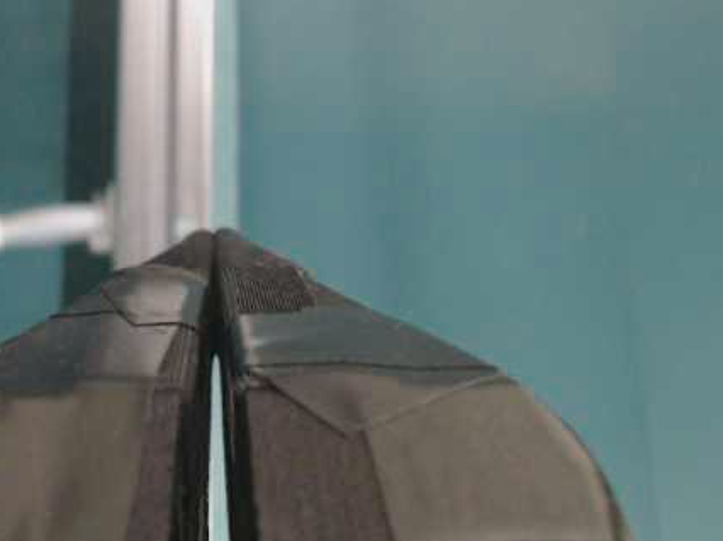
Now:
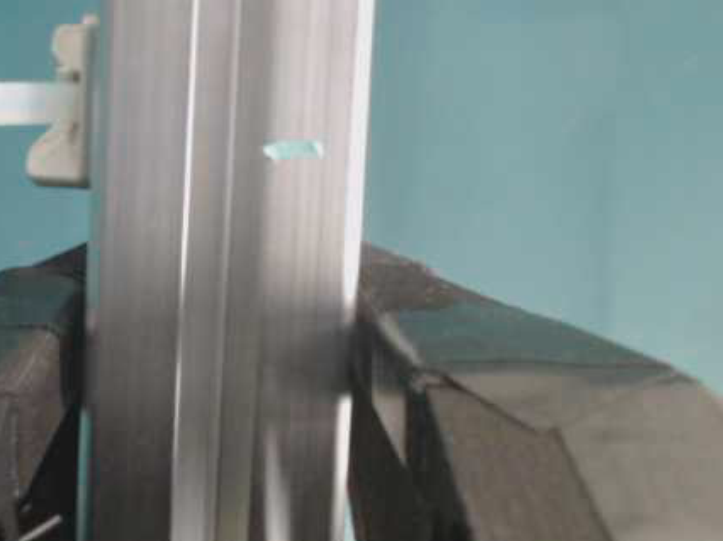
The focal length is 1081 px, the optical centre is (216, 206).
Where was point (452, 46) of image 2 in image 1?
[418, 160]
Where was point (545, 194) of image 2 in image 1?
[531, 309]
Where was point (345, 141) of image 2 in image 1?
moved
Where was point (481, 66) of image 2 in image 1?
[449, 180]
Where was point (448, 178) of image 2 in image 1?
[427, 296]
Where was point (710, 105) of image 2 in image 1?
[687, 212]
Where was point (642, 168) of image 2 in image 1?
[628, 279]
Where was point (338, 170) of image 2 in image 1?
moved
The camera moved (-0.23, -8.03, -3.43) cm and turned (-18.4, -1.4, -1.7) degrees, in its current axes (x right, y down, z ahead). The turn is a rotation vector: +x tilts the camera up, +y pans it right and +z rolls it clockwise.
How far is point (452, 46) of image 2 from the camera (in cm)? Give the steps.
Same point in image 1: (418, 160)
Lens distortion: small
With the camera's turn undone = (418, 160) rotated by (18.4, 1.4, 1.7) degrees = (467, -199)
Disparity in y = -199 − 46 = -245 px
Pixels from centre = -199 − 206 = -405 px
Depth = (focal length × move down − pixels from centre × move ahead) ÷ disparity = (1081 × (-8.03) − (-405) × (-3.43)) ÷ (-245) = (-8680.43 − 1389.15) ÷ (-245) = -10069.58 ÷ (-245) = 41.1 cm
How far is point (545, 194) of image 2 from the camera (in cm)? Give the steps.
Same point in image 1: (531, 309)
Lens distortion: small
With the camera's turn undone = (531, 309) rotated by (18.4, 1.4, 1.7) degrees = (569, -33)
Disparity in y = -33 − 194 = -227 px
Pixels from centre = -33 − 206 = -239 px
Depth = (focal length × move down − pixels from centre × move ahead) ÷ disparity = (1081 × (-8.03) − (-239) × (-3.43)) ÷ (-227) = (-8680.43 − 819.77) ÷ (-227) = -9500.2 ÷ (-227) = 41.9 cm
